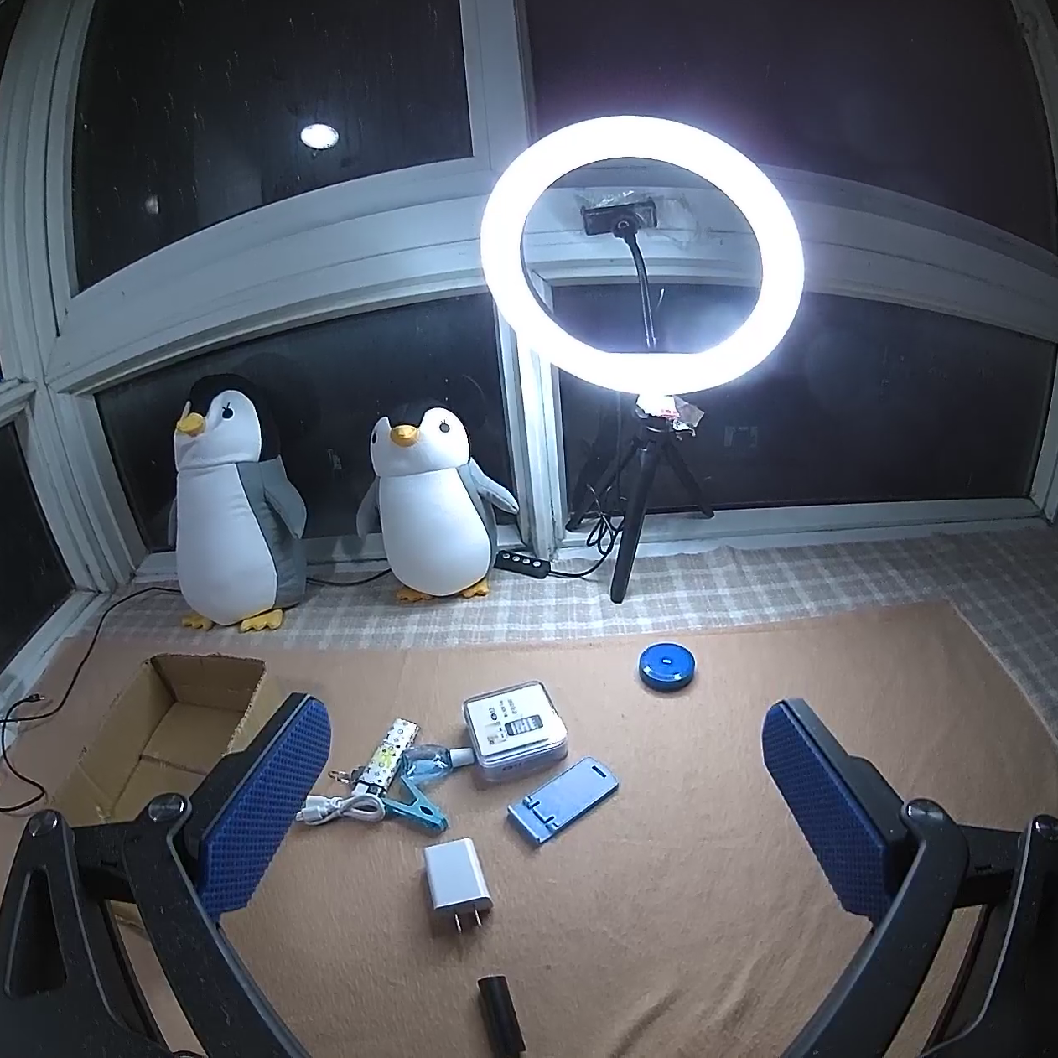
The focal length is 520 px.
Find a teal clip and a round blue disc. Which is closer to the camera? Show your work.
Teal clip: at (416, 795), depth ≈ 34.1 cm
Round blue disc: at (666, 664), depth ≈ 43.8 cm
Depths: 34.1 < 43.8
Closer: teal clip
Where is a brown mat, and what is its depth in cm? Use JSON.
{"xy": [710, 891], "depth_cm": 26.7}
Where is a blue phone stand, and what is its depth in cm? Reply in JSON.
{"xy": [563, 799], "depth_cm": 34.1}
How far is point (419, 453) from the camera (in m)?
0.50
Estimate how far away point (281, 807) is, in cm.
8.1
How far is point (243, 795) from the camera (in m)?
0.07
